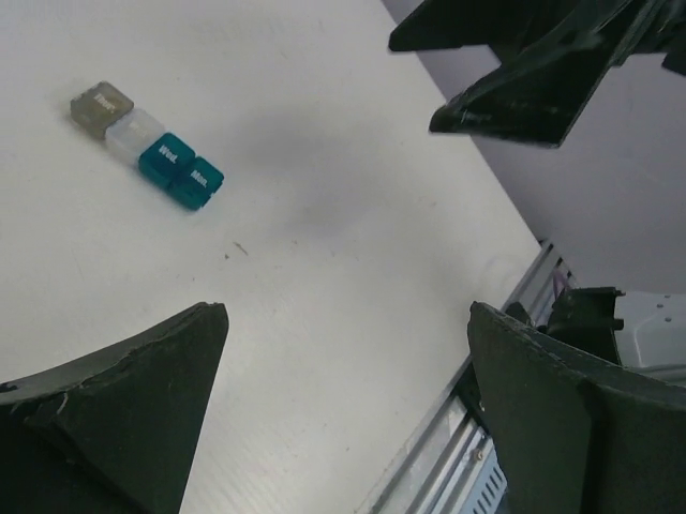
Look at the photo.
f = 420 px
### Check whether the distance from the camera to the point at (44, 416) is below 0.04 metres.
nope

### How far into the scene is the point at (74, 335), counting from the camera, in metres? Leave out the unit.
0.267

